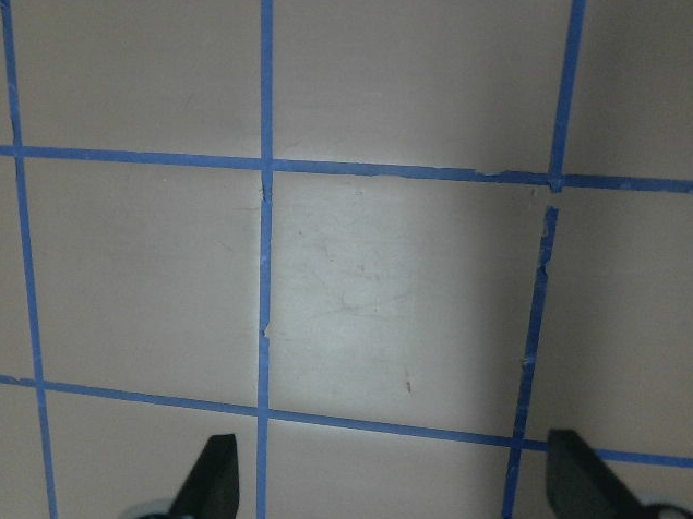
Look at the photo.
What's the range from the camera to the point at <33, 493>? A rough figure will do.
56 cm

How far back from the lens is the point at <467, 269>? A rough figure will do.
43 cm

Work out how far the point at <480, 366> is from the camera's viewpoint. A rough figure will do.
45 cm

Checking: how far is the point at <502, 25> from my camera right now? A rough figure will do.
39 cm

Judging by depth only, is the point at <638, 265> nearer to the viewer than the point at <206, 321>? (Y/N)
Y

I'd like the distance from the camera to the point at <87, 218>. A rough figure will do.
48 cm

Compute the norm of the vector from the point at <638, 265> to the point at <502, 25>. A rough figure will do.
22 cm

